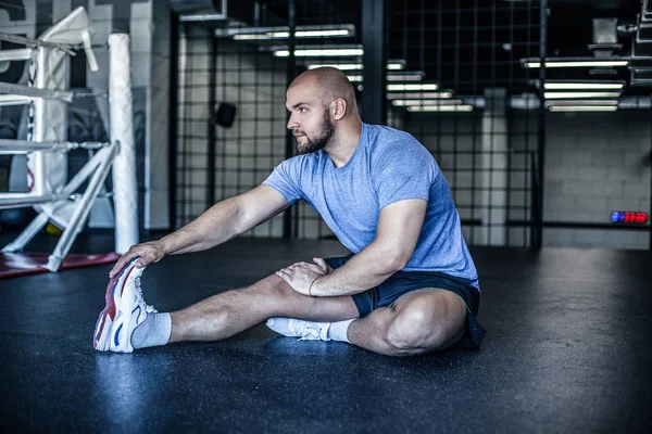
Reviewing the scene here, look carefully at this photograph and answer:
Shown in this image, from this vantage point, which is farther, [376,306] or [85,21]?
[85,21]

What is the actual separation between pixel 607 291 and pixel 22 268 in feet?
10.0

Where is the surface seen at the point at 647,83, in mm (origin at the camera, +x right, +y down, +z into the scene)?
(3162, -1321, 7422)

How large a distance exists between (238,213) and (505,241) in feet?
38.7

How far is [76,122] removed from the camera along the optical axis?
6.99 m

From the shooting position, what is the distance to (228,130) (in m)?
9.80

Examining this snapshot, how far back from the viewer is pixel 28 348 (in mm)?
2164

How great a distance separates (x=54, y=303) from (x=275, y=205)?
1.21 metres

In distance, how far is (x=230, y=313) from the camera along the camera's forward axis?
7.26ft

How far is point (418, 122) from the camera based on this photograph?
1541cm

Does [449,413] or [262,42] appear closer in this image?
[449,413]

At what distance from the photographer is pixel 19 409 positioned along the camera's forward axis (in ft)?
5.01

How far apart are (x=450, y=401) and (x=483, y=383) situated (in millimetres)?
213

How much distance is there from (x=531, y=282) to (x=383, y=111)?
295 centimetres

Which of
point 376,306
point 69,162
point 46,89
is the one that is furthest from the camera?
point 69,162

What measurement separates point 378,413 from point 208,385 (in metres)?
0.44

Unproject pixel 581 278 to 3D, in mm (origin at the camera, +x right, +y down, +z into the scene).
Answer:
(1488, 357, 4383)

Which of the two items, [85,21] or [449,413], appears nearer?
[449,413]

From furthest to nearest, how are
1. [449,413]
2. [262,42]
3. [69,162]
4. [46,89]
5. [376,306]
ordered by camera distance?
[262,42] → [69,162] → [46,89] → [376,306] → [449,413]

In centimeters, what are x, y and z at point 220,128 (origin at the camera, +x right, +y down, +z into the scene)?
(-134, -112, 950)

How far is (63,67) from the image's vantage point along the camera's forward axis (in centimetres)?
445

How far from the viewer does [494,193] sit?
1335 centimetres

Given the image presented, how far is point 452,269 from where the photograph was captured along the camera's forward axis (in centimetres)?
222
